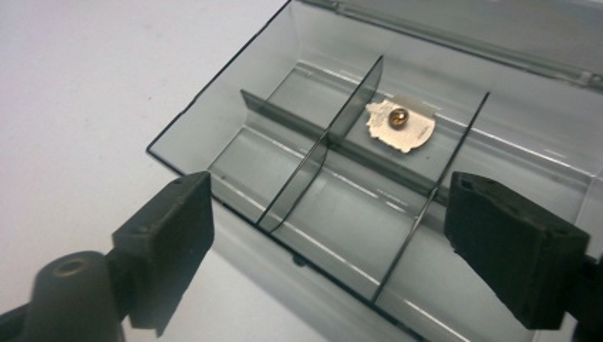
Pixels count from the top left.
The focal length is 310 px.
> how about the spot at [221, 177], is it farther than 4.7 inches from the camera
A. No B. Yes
B
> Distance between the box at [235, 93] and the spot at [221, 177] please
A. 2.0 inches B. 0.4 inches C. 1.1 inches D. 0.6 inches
A
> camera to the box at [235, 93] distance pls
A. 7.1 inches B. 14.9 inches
A
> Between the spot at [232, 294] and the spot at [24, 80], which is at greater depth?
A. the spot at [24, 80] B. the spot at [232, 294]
A
